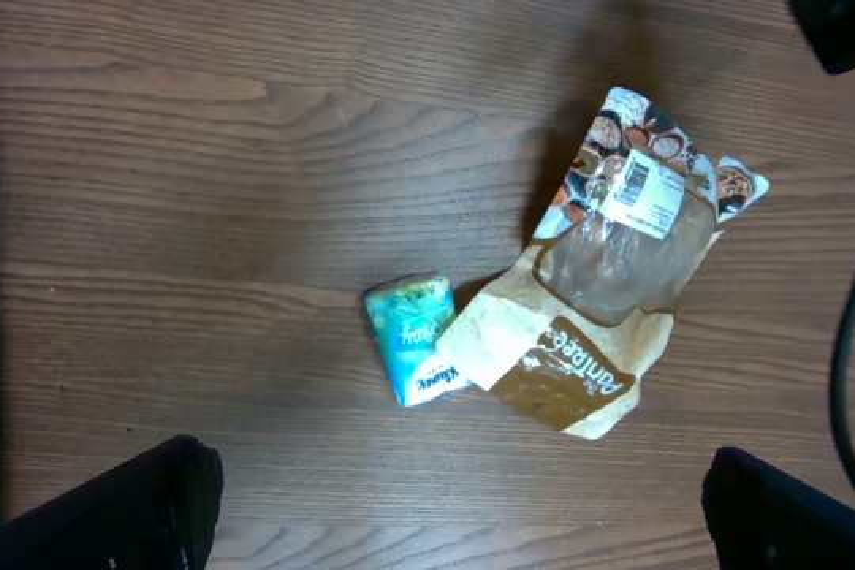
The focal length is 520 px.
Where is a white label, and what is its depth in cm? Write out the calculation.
Pixel: (640, 205)
Endpoints: (630, 225), (661, 165)
Size in pixels = sqrt((661 - 630)**2 + (225 - 165)**2) = 68 px
Real size ~ 3.8 cm
Distance = focal length * real size / size in pixels = 520 * 3.8 / 68 = 29.1 cm
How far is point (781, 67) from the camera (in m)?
0.370
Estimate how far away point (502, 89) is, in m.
0.336
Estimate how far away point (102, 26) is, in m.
0.292
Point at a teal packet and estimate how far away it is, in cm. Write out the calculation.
Pixel: (412, 309)
Endpoints: (402, 279), (440, 393)
Size in pixels = sqrt((440 - 402)**2 + (393 - 279)**2) = 120 px
Real size ~ 7.5 cm
Distance = focal length * real size / size in pixels = 520 * 7.5 / 120 = 32.5 cm
